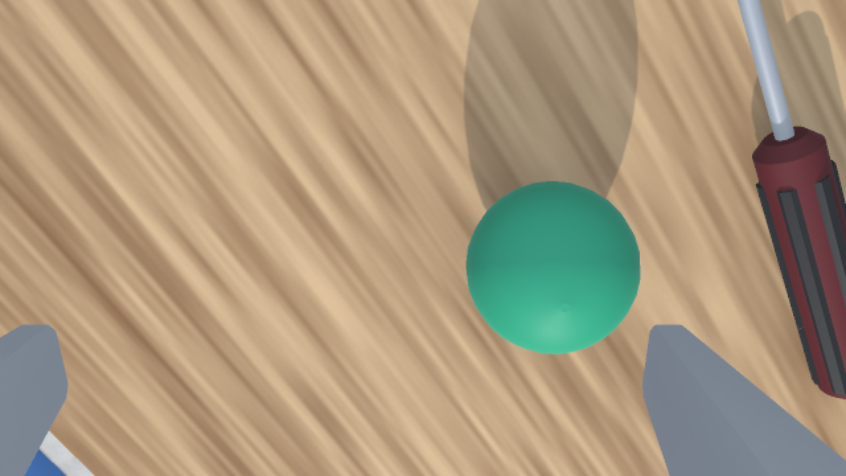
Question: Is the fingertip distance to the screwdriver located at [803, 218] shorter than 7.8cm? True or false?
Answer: false

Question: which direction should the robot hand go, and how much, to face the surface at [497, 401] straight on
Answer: right 3.1cm, down 7.0cm

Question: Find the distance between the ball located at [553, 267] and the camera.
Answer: roughly 15.7cm

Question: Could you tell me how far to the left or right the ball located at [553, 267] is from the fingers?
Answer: right 3.7cm

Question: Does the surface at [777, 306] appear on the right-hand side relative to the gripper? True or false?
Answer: true

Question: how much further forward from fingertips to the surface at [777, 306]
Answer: roughly 8.4cm

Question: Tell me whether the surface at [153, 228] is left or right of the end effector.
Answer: left

